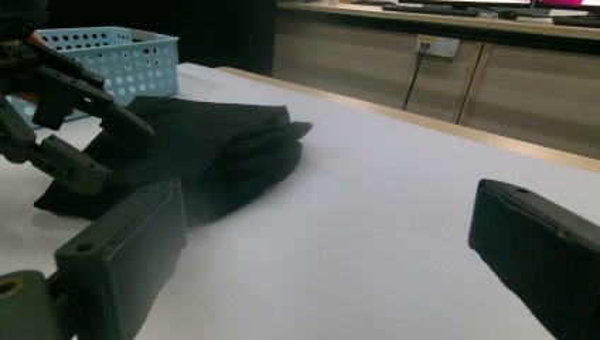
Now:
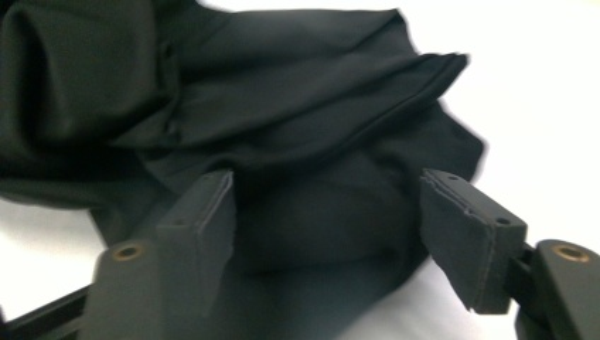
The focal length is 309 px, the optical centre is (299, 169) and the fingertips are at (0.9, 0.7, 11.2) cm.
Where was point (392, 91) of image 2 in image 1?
[278, 133]
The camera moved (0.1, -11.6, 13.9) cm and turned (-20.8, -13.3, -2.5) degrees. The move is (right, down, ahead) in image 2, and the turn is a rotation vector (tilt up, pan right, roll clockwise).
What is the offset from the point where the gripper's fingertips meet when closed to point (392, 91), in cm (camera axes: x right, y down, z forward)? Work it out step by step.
In image 1: (278, 133)
Lens distortion: small
Without the rotation = (278, 133) rotated by (20.8, 13.3, 2.5) degrees = (357, 7)
Disparity in y = 7 − 91 = -84 px
Pixels from centre = 7 − 169 = -162 px
Depth = (focal length × move down − pixels from centre × move ahead) / disparity = (309 × (-11.6) − (-162) × 13.9) / (-84) = (-3584.4 − (-2251.8)) / (-84) = -1332.6 / (-84) = 15.9 cm
Right of the camera = (x − centre x) × depth / focal length = (392 − 299) × 15.9 / 309 = 4.8 cm
Down from the camera = (y − centre y) × depth / focal length = (91 − 169) × 15.9 / 309 = -4.0 cm
Offset = (right, down, depth) − fingertips = (4.8, -4.0, 15.9) − (0.9, 0.7, 11.2) = (3.9, -4.7, 4.7) cm
Is that point where the fingertips would close? no
